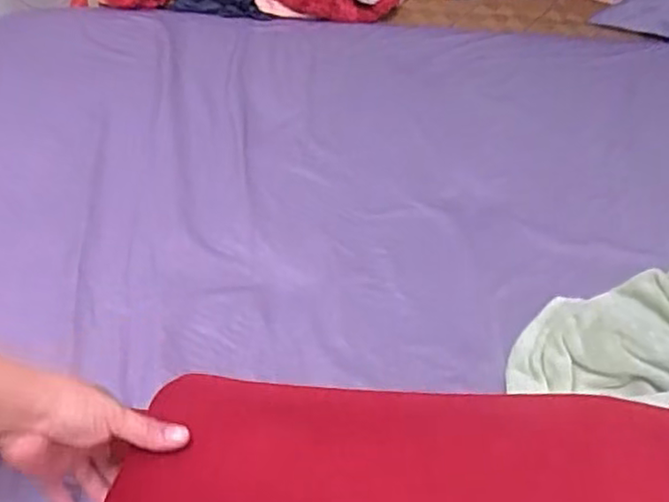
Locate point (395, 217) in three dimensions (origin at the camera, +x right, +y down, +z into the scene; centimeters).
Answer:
(7.0, -4.0, 79.5)

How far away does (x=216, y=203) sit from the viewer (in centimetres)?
78.1

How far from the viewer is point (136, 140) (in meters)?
0.834

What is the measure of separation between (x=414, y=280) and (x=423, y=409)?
0.264 metres

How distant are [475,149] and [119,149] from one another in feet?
1.496

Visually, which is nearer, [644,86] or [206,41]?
[206,41]

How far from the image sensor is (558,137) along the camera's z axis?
3.036ft

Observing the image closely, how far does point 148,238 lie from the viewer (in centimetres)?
73.1

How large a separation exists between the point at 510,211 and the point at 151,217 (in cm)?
42.8

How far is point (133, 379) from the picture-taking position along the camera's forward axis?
2.145 ft

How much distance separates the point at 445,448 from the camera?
0.481 m

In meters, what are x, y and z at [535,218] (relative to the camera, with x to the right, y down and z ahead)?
(0.240, -0.041, 0.827)

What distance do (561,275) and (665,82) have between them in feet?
1.459

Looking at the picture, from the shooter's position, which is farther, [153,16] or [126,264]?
[153,16]

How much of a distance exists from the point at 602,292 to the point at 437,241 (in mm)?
191

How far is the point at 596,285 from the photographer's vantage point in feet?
2.560

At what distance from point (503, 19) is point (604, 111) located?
0.867 ft

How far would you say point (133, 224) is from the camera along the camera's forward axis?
0.751 meters

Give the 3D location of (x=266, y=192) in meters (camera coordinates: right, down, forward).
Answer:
(-0.082, -0.071, 0.794)

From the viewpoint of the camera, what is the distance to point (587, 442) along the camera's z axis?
1.553 ft

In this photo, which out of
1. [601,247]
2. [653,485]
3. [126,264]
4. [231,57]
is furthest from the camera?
[231,57]

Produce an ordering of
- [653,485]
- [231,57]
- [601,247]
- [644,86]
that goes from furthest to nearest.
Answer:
1. [644,86]
2. [231,57]
3. [601,247]
4. [653,485]
